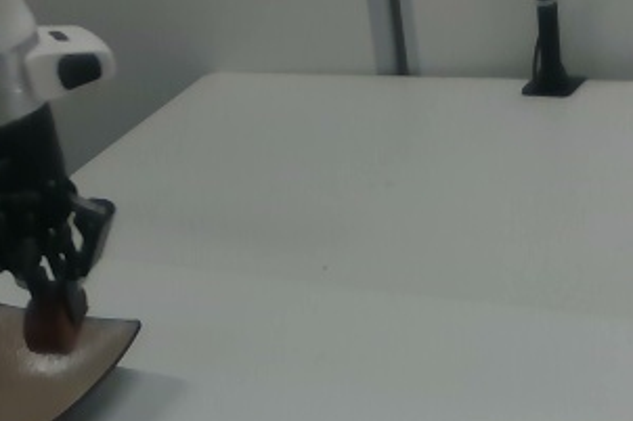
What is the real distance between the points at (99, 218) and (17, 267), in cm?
9.0
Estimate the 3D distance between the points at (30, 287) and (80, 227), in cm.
8.3
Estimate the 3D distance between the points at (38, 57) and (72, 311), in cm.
21.0
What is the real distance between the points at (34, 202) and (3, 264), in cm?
7.2
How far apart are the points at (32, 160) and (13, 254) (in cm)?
9.4
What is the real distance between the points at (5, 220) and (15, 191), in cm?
4.4
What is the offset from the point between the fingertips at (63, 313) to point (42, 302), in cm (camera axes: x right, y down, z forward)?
-1.5, -0.8, -0.9
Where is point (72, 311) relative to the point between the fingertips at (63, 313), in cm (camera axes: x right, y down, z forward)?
1.0, -0.1, -1.9
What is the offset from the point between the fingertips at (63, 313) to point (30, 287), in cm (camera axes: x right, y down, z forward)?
-2.2, -1.9, -2.1
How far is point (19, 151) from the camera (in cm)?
89.7
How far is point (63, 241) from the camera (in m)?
0.97
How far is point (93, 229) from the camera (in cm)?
93.7
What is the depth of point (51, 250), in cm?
95.5
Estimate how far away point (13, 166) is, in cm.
90.0
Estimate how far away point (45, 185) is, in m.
0.93
